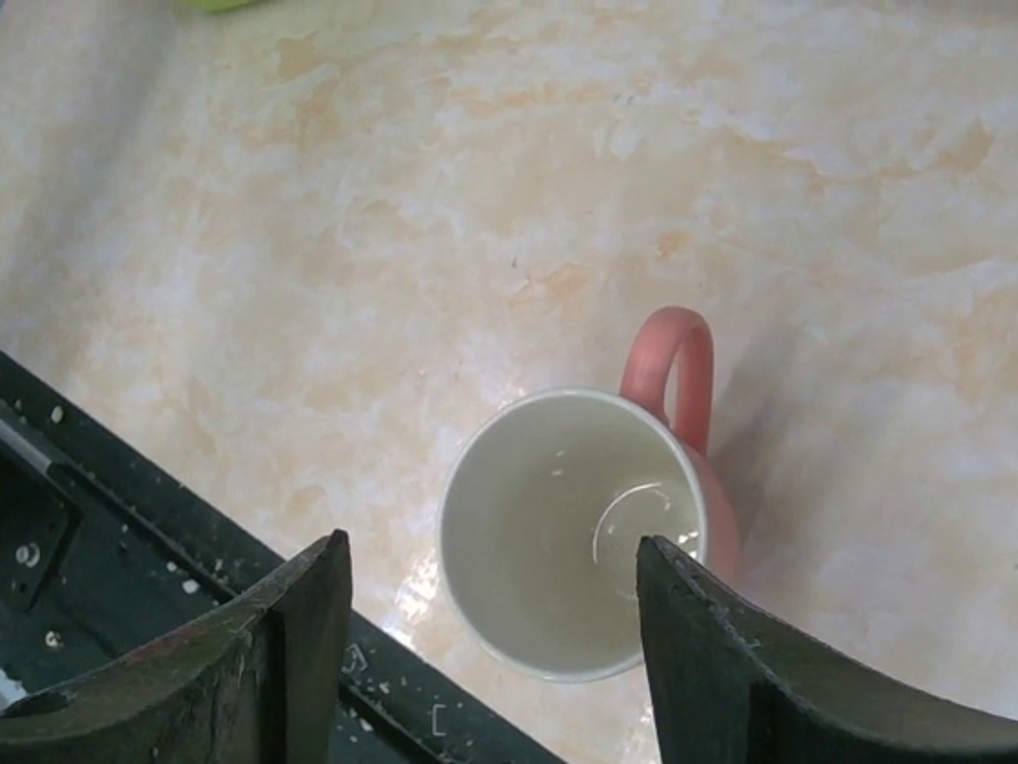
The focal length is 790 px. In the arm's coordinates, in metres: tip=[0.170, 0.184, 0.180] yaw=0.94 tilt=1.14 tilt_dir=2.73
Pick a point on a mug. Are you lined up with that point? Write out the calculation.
Mug: at (579, 479)
Going straight down, the gripper lands at: (692, 584)
Gap right in the picture ≈ -0.027 m
Gap up in the picture ≈ 0.035 m
Picture right, in the arm's axes = (cos(yaw), sin(yaw)) = (cos(0.94), sin(0.94)) = (0.590, 0.808)
Picture up, in the arm's axes = (-sin(yaw), cos(yaw)) = (-0.808, 0.590)
Move = gap right × picture right + gap up × picture up = -0.027 × (0.590, 0.808) + 0.035 × (-0.808, 0.590) = (-0.044, -0.001) m
Target = tip + move = (0.170, 0.184) + (-0.044, -0.001) = (0.126, 0.183) m
Distance to move = √((-0.044)² + (-0.001)²) = 0.044 m
Lined up (within 0.02 m)? 0.044 ≥ 0.02, so no
